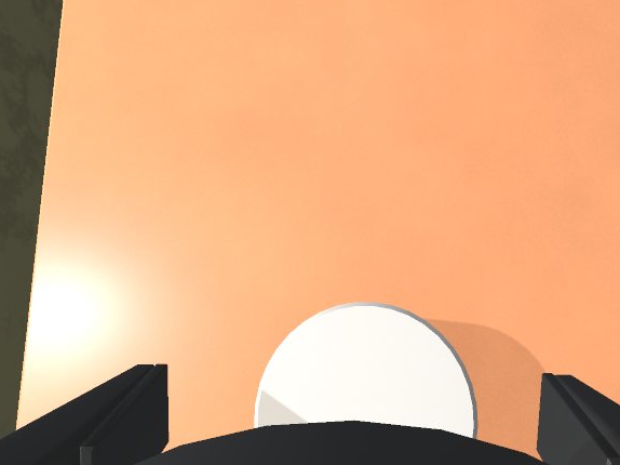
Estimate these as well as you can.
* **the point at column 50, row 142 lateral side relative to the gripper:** Left
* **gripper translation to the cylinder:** Right by 0.003 m, up by 0.004 m, forward by 0.008 m
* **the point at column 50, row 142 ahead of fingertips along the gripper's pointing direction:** 0.079 m
